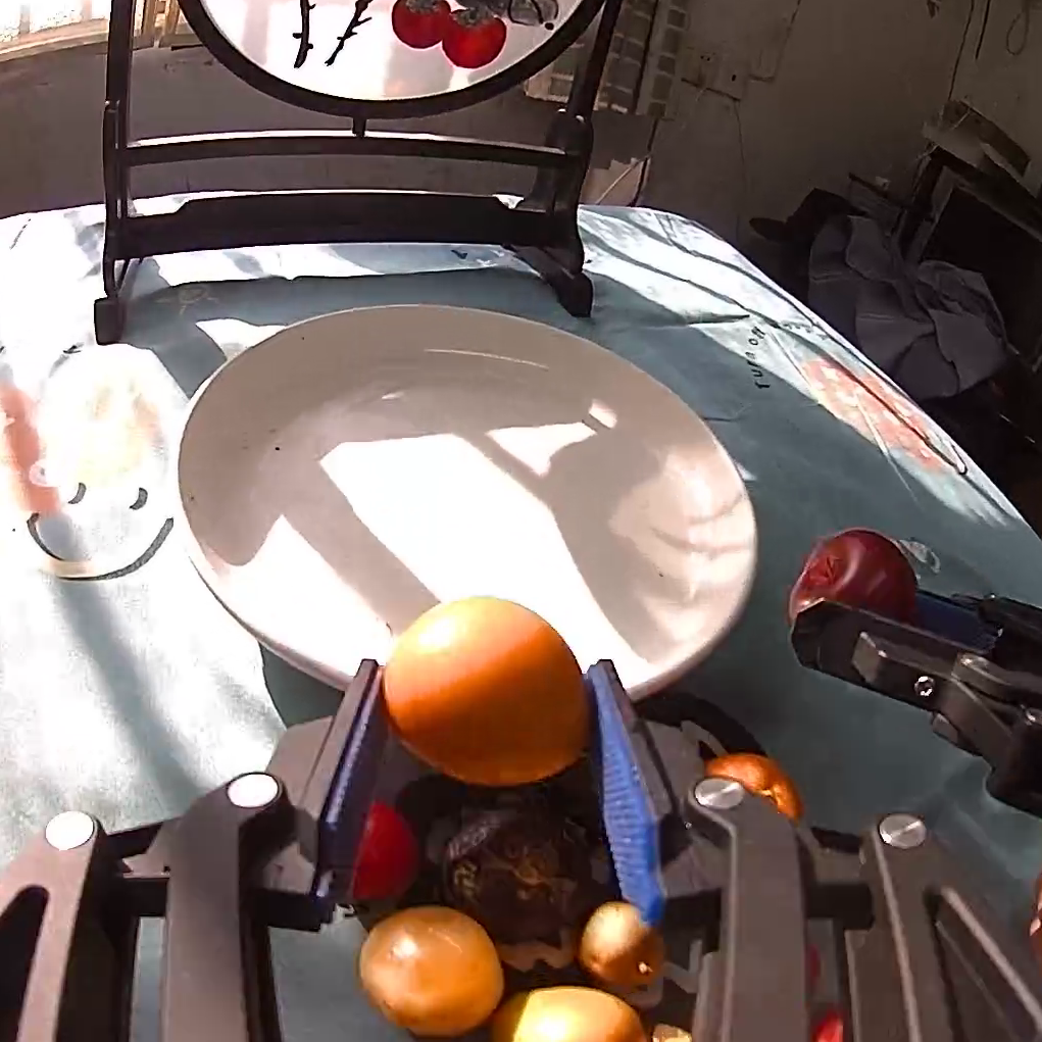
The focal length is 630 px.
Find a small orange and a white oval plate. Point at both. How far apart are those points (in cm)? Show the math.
Small orange: pixel (481, 684), depth ≈ 10.7 cm
White oval plate: pixel (373, 467), depth ≈ 28.4 cm
Gap in the image plane ≈ 7.1 cm
Depth gap = 28.4 - 10.7 = 17.7 cm
Total distance = √(gap in the image plane² + depth gap²) = √(7.1² + 17.7²) = 19.1 cm
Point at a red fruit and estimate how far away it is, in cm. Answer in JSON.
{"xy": [854, 568], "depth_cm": 14.3}
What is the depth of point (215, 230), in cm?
38.0
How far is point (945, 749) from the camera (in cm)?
22.3
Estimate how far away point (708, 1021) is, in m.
0.045
